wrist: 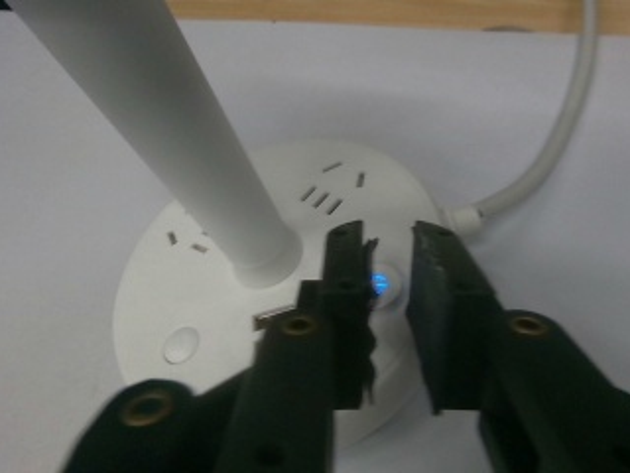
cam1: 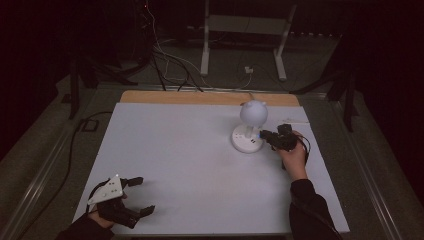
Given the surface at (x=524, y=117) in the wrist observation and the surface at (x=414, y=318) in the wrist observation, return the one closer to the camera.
the surface at (x=414, y=318) in the wrist observation

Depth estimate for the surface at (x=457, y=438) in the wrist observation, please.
123 millimetres

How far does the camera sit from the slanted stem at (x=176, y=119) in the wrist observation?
92 millimetres

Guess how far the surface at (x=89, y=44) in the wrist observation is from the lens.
78 millimetres

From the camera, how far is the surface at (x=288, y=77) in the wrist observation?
259 millimetres

